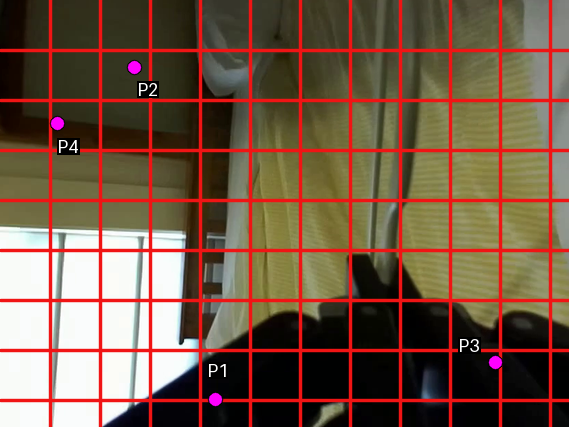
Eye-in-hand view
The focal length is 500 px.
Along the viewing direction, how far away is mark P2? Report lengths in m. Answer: 1.54 meters
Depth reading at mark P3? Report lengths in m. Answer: 0.10 meters
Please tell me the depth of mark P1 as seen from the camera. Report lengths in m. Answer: 0.09 meters
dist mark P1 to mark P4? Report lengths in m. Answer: 1.61 meters
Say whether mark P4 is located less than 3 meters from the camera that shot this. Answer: Yep
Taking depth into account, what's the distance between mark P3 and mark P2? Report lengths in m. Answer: 1.60 meters
